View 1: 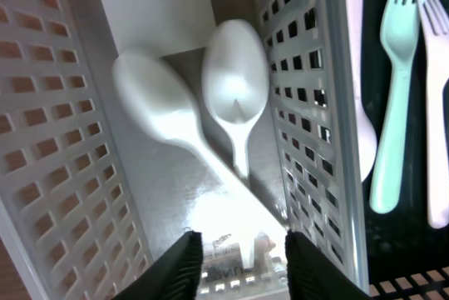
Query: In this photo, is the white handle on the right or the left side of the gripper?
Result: right
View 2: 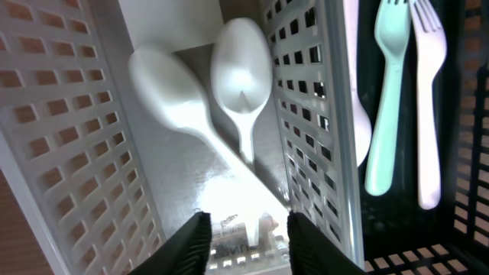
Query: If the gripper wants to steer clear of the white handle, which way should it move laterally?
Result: left
